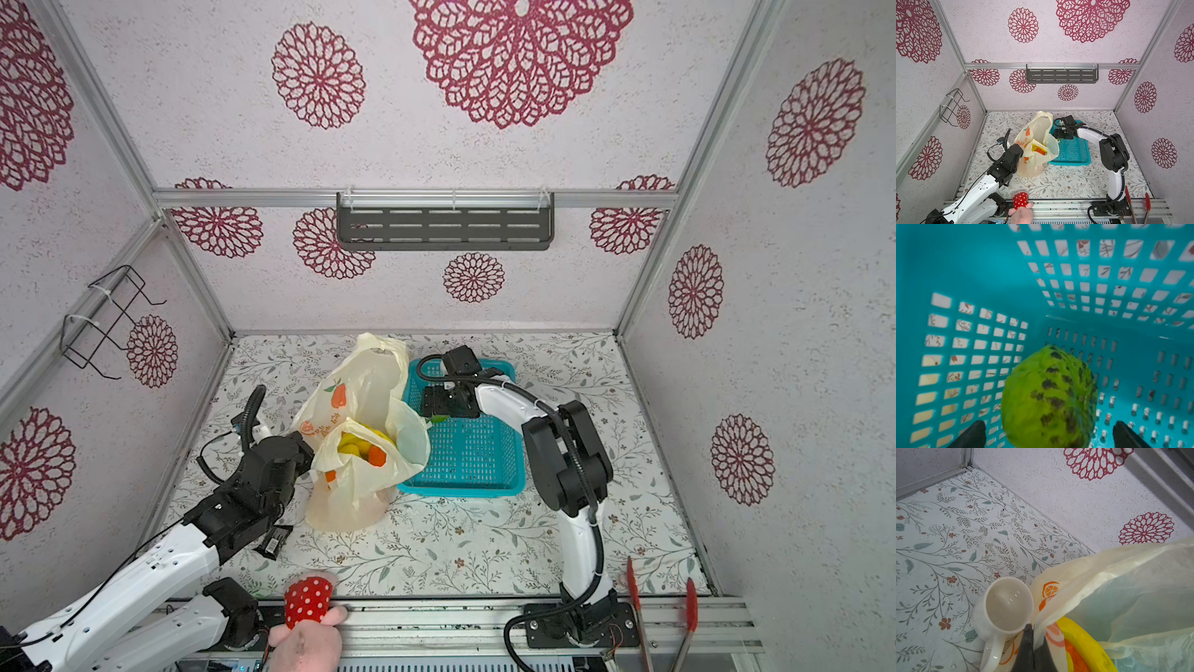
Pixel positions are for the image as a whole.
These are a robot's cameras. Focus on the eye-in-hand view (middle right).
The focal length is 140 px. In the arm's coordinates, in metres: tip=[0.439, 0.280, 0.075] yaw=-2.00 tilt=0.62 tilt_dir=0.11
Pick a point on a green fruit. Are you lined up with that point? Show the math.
Green fruit: at (1049, 404)
Going straight down, the gripper lands at: (1048, 429)
Offset right in the picture ≈ 0.008 m
Offset up in the picture ≈ 0.021 m
Picture right, in the arm's axes = (cos(yaw), sin(yaw)) = (cos(-2.00), sin(-2.00)) = (-0.416, -0.909)
Picture up, in the arm's axes = (-sin(yaw), cos(yaw)) = (0.909, -0.416)
Move = offset right × picture right + offset up × picture up = 0.008 × (-0.416, -0.909) + 0.021 × (0.909, -0.416) = (0.016, -0.016) m
New position = tip + move = (0.439, 0.280) + (0.016, -0.016) = (0.455, 0.264) m
Distance to move = √(0.016² + (-0.016)²) = 0.023 m
Lined up (within 0.02 m)? 0.023 ≥ 0.02, so no
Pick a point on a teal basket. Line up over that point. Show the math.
Teal basket: at (979, 268)
Going straight down, the gripper lands at: (1048, 429)
Offset right in the picture ≈ -0.033 m
Offset up in the picture ≈ 0.094 m
Picture right, in the arm's axes = (cos(yaw), sin(yaw)) = (cos(-2.00), sin(-2.00)) = (-0.416, -0.909)
Picture up, in the arm's axes = (-sin(yaw), cos(yaw)) = (0.909, -0.416)
Move = offset right × picture right + offset up × picture up = -0.033 × (-0.416, -0.909) + 0.094 × (0.909, -0.416) = (0.099, -0.009) m
New position = tip + move = (0.439, 0.280) + (0.099, -0.009) = (0.538, 0.271) m
Distance to move = √(0.099² + (-0.009)²) = 0.099 m
Lined up already (within 0.02 m)? 0.099 ≥ 0.02, so no
